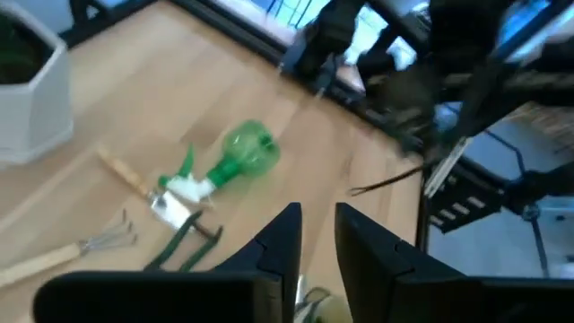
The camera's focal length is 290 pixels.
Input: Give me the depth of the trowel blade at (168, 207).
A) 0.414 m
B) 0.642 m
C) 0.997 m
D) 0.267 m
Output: A
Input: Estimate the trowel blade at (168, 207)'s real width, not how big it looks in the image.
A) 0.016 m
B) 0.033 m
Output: B
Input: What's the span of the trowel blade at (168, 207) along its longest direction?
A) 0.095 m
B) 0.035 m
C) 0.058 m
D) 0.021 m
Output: C
